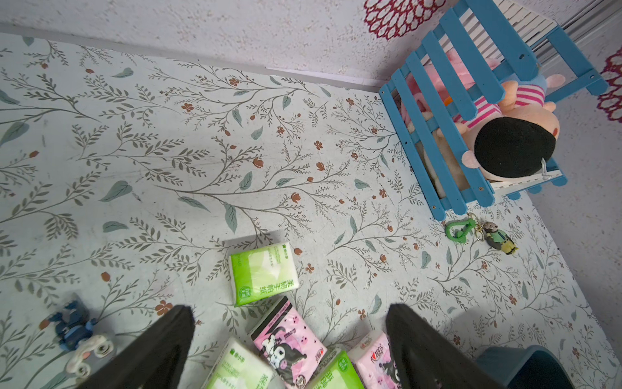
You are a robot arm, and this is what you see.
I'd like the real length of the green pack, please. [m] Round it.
0.08 m
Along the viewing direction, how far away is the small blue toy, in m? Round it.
0.19 m
